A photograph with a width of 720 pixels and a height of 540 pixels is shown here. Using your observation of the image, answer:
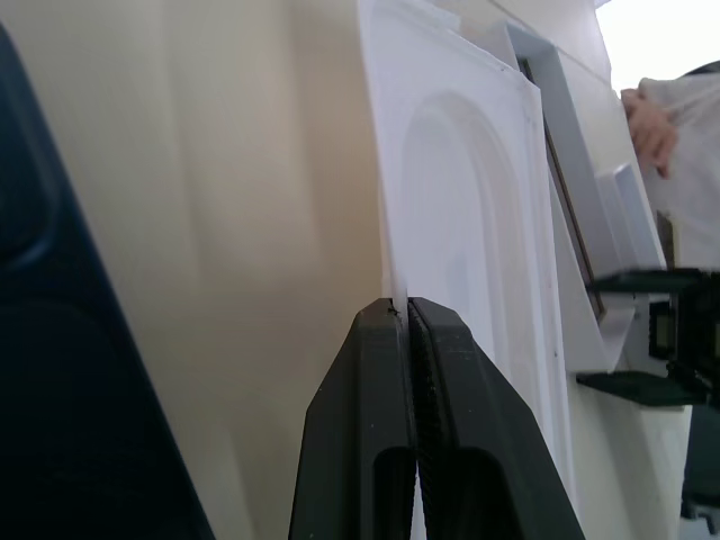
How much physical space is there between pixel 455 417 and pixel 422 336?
0.018 metres

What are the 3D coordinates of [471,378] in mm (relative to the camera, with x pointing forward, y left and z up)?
(67, -17, -16)

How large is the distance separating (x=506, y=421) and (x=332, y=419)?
0.025 m

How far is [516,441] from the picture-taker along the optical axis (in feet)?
0.200

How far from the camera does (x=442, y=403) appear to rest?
0.064m

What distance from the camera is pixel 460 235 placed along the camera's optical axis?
15.6 cm

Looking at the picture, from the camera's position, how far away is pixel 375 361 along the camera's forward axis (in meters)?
0.069

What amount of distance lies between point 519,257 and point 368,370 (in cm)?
12.6

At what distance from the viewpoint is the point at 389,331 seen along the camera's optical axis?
2.98 inches

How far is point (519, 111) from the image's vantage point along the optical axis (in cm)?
18.0

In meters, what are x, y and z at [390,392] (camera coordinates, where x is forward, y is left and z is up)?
(0.064, -0.004, -0.018)

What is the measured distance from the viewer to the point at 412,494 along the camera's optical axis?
0.061 metres

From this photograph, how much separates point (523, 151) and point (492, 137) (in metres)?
0.020

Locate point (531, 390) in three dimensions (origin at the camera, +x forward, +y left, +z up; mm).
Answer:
(171, -66, -46)

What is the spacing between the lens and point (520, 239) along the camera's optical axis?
0.175 meters

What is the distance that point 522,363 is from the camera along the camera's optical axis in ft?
0.556

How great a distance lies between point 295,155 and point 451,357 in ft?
0.309
